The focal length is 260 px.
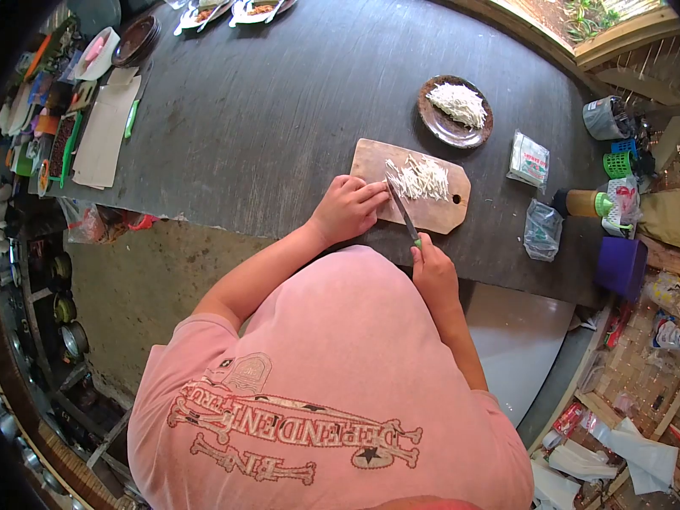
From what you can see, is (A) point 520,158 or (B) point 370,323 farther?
(A) point 520,158

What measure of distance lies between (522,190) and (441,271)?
1.207 feet

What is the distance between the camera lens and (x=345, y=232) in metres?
0.503

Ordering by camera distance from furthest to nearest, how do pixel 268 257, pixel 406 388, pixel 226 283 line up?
pixel 268 257, pixel 226 283, pixel 406 388

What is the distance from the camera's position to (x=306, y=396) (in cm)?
20.8

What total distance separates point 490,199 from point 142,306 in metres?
2.437

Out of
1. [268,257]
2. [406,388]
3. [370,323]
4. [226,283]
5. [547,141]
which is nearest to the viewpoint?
[406,388]

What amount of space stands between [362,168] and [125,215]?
1.780 metres

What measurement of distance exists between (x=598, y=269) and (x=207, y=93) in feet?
4.402

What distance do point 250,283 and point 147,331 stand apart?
1991 mm

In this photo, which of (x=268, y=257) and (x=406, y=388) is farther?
(x=268, y=257)

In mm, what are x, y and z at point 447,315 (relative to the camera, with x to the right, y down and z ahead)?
(194, 109, 437)

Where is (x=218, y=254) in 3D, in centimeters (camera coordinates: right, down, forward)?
(-80.5, -1.0, 159.1)

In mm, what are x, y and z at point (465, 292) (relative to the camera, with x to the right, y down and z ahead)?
(377, 111, 720)

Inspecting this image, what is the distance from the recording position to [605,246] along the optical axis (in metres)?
0.550

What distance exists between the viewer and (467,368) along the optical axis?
1.375 ft

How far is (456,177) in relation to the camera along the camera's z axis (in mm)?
523

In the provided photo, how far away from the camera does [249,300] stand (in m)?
0.428

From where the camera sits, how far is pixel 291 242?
487 millimetres

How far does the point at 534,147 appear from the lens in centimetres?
48.3

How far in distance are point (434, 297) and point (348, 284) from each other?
0.584 feet

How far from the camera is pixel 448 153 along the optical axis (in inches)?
20.70

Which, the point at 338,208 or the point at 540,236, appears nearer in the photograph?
the point at 338,208
